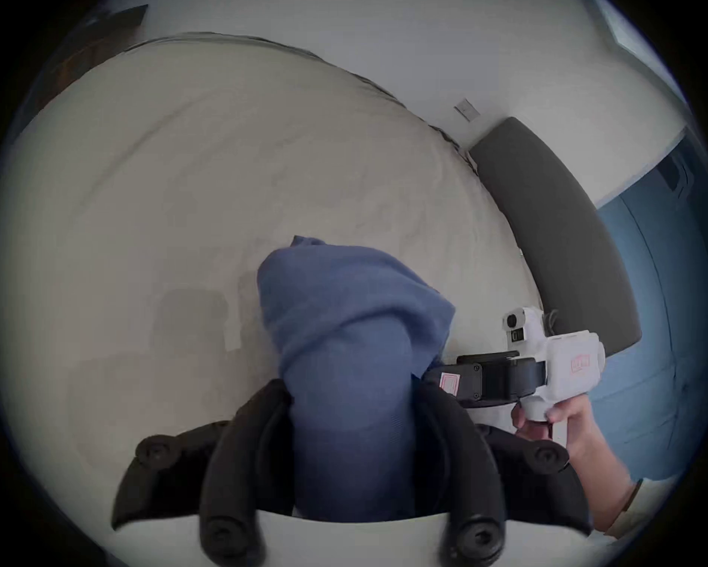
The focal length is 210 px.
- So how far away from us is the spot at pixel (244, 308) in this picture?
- ~136 mm.
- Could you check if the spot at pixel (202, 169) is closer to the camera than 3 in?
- No.
